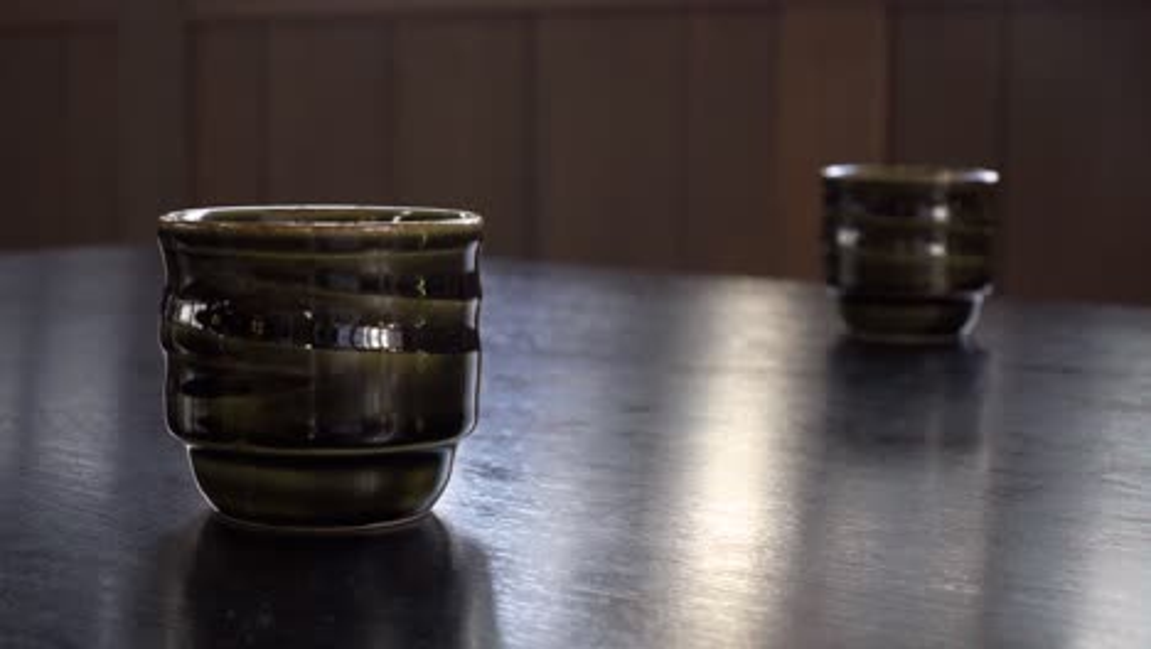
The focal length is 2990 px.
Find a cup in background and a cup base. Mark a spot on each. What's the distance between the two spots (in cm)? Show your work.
Cup in background: pixel (908, 249), depth ≈ 119.8 cm
Cup base: pixel (320, 487), depth ≈ 74.6 cm
Offset in the image plane ≈ 21.0 cm
Depth offset = 119.8 - 74.6 = 45.2 cm
Total distance = √(offset in the image plane² + depth offset²) = √(21.0² + 45.2²) = 49.8 cm
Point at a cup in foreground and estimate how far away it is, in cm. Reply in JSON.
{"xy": [320, 357], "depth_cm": 74.3}
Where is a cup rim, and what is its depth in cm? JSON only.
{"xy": [320, 220], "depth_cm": 82.0}
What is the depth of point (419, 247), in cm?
75.1
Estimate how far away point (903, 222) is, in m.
1.20
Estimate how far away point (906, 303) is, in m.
1.19
